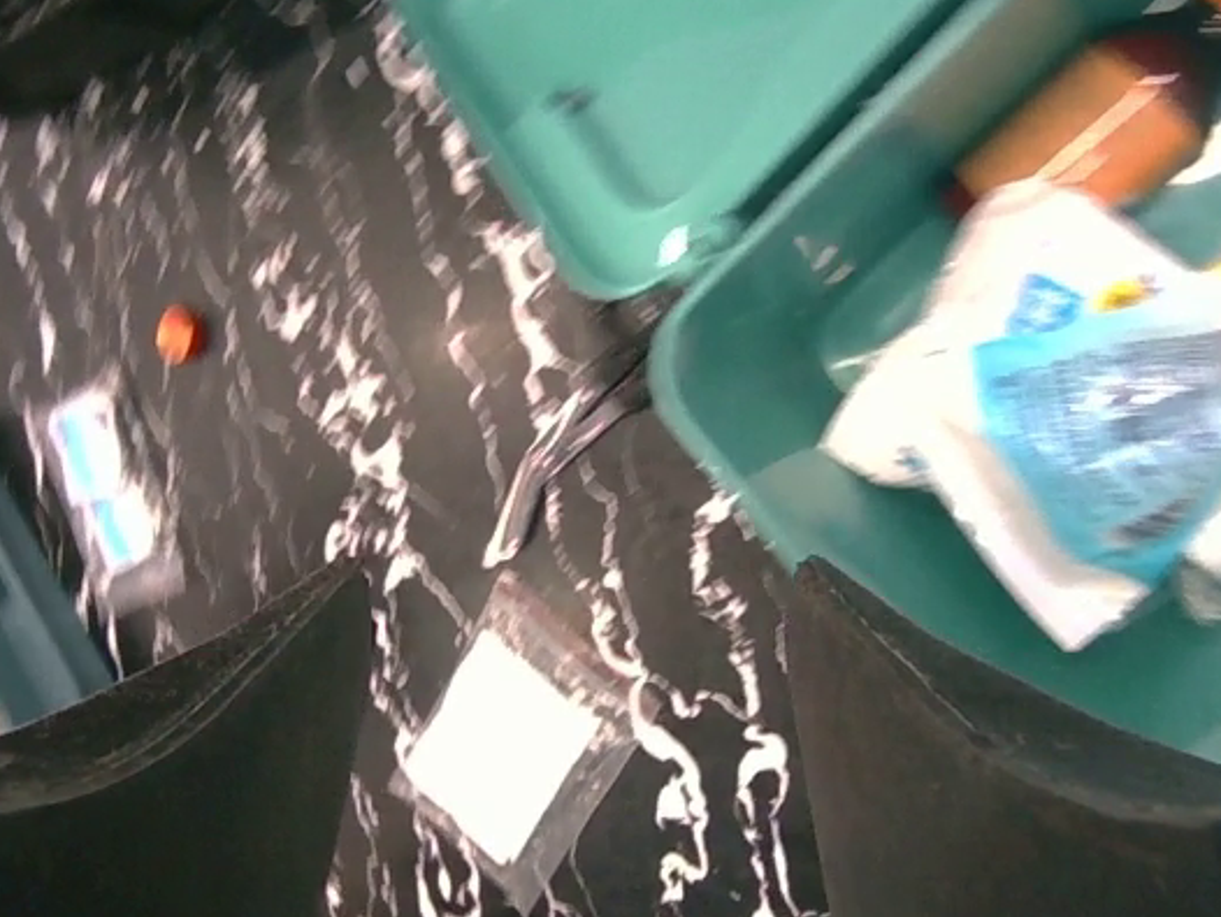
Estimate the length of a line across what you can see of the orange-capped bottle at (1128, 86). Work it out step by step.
Actual size ≈ 4.1 cm
Edges: (1090, 44), (1192, 159)
Size in pixels = sqrt((1192 - 1090)^2 + (159 - 44)^2) = 154 px
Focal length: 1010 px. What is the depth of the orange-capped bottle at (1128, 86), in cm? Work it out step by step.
Depth = focal length * actual size / size in pixels = 1010 * 4.1 / 154 = 26.9 cm
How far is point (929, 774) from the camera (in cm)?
8.4
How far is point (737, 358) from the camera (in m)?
0.286
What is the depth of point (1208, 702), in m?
0.241
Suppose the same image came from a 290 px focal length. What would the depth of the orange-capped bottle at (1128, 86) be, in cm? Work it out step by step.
Depth = focal length * actual size / size in pixels = 290 * 4.1 / 154 = 7.7 cm
